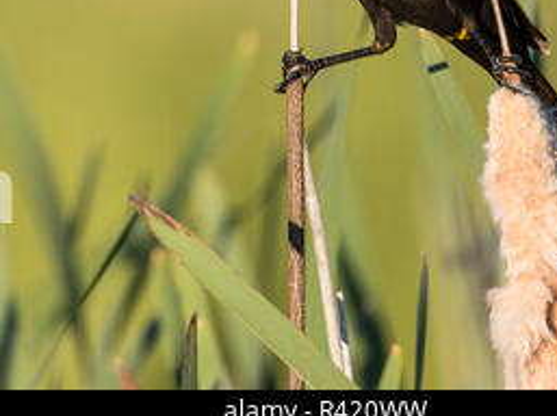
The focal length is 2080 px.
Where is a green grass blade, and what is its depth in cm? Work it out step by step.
Pixel: (245, 302)
Edge pixels: (133, 200), (347, 388)
Size in pixels = √((347 - 133)² + (388 - 200)²) = 285 px
Real size ≈ 11.1 cm
Depth = focal length · real size / size in pixels = 2080 · 11.1 / 285 = 81.0 cm
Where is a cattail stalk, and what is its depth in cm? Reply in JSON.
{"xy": [532, 250], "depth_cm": 81.8}
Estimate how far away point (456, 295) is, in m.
1.133
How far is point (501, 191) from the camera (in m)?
0.822
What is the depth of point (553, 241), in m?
0.814
